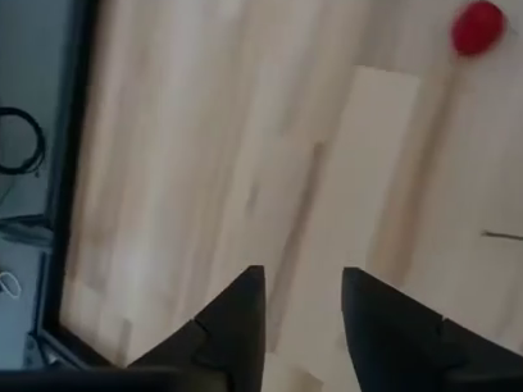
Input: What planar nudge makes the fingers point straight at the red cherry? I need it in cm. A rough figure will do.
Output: Translate 10 centimetres to the right and 7 centimetres up.
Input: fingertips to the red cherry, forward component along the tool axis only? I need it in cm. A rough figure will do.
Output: 13 centimetres ahead.
